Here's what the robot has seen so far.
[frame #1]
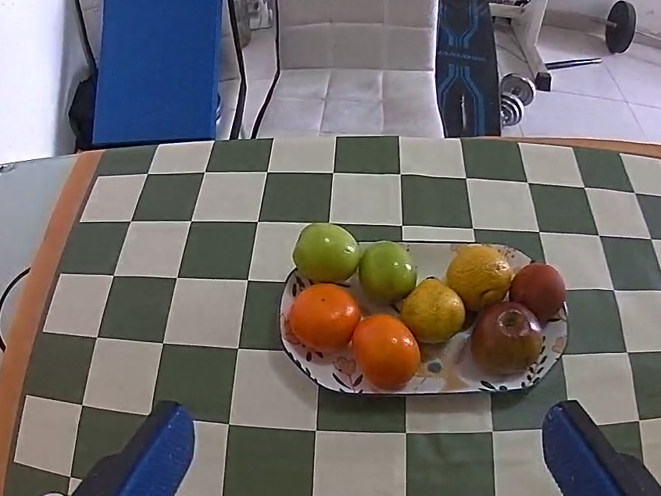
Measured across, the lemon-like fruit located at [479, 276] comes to 5.7cm.
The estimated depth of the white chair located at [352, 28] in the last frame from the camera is 104.0cm.
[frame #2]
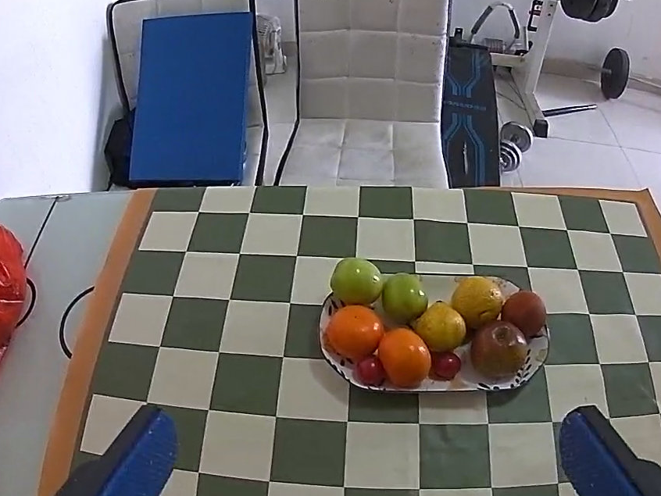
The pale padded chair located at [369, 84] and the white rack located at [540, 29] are 115.8cm apart.
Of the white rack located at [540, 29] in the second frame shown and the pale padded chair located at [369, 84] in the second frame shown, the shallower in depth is the pale padded chair.
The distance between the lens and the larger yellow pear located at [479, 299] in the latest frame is 52.6cm.
